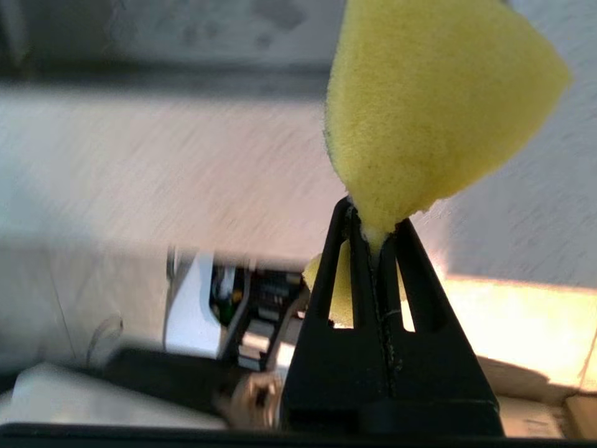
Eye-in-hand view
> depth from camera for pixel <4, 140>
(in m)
It's roughly 0.269 metres from the lens.
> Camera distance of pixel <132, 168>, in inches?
10.1 inches or so.
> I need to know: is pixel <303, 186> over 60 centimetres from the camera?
No.
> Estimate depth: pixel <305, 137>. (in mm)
Roughly 229 millimetres from the viewpoint.
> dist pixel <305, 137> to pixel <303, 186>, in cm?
Close to 2.8 centimetres.
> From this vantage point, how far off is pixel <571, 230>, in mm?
About 211 millimetres from the camera.
